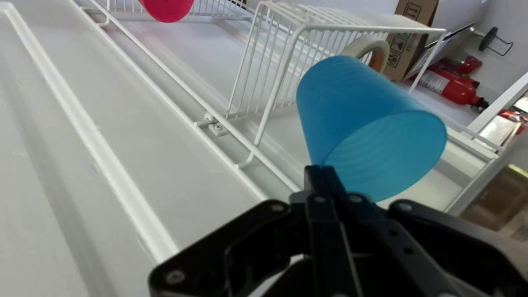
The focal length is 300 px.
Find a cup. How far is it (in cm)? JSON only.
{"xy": [363, 99], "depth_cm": 15.6}
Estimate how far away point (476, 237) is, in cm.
10.1
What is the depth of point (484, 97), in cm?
128.7
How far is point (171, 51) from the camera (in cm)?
42.6
